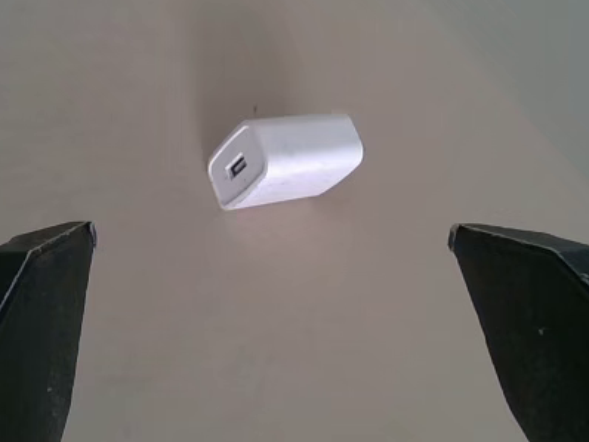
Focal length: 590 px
Q: what is distance of the point at (270, 155) to the camera
(in centimeters)
A: 20.2
Q: What depth would a depth sensor at the camera report for the point at (296, 354) (centimeters)?
A: 23.2
Q: Compare the depth of the point at (74, 139) and the point at (77, 296); which is closer to the camera?
A: point at (77, 296)
Q: distance from camera to the point at (93, 92) (centimeters)?
A: 22.3
Q: Measure how far the point at (74, 139) and the point at (213, 336) are from each other. (in centimeters)
A: 8.9
